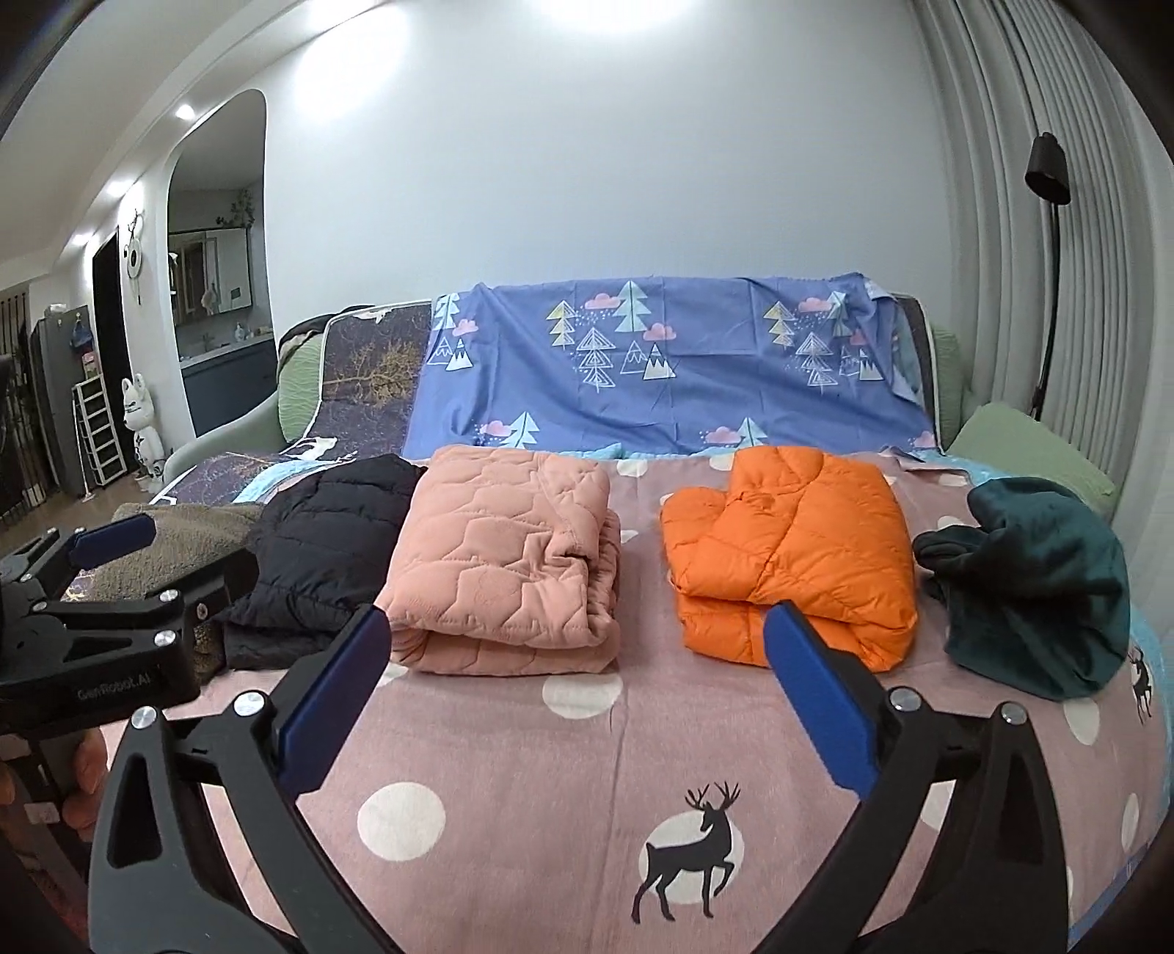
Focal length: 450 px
[request] Quick one: the pink dotted bedspread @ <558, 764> or the folded pink quilted garment, which is farther out from the camera?
[reply] folded pink quilted garment
[request] Is the folded pink quilted garment's width under 0.5 metres? Reply YES or NO.
[reply] YES
[request] How far is the folded orange puffer jacket @ <793, 544> from me, looking through this camera? Measure in meters. Digits only.
[reply] 0.358
[request] Please compute the straight-line distance between the folded black puffer jacket @ <323, 544> and the folded pink quilted garment @ <507, 558>. Measure in meters. Digits only.
[reply] 0.214
[request] What's the depth to the folded black puffer jacket @ <323, 544>? Measure in meters. Digits only.
[reply] 0.425
